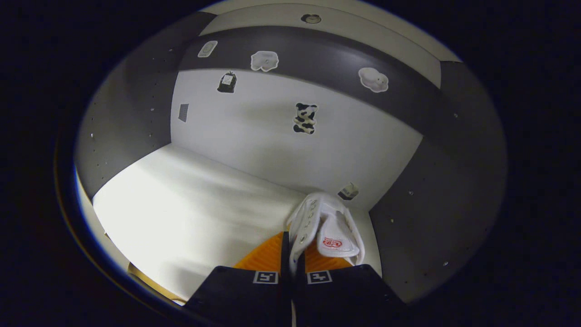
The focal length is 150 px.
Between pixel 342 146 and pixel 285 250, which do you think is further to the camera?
pixel 342 146

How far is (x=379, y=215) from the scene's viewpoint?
0.731 ft

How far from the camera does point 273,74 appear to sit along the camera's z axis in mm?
174

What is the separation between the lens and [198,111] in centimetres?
22.1

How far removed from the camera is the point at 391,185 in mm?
222

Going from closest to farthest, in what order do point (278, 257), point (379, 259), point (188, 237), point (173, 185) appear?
point (278, 257) < point (188, 237) < point (379, 259) < point (173, 185)

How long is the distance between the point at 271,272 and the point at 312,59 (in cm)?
26.5

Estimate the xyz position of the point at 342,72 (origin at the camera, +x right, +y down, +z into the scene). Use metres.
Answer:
(0.073, -0.152, 0.156)

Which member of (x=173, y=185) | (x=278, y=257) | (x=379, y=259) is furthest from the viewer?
(x=173, y=185)

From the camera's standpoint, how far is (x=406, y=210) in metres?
0.16

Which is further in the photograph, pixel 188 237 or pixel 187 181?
pixel 187 181

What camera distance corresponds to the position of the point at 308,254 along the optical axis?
0.307 ft

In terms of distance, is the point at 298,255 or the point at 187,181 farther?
the point at 187,181

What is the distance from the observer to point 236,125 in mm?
225

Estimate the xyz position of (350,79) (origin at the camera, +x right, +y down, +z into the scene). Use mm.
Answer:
(84, -141, 159)

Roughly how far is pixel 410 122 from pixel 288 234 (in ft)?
0.82

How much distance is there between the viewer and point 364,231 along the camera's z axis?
0.689ft

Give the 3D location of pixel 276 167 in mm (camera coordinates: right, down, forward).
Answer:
(-26, 0, 250)

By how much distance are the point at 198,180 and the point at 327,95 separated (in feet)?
0.84

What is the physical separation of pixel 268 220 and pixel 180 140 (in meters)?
0.28

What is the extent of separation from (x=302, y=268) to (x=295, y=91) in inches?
8.96

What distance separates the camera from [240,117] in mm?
217

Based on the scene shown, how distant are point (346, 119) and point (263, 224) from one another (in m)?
0.20
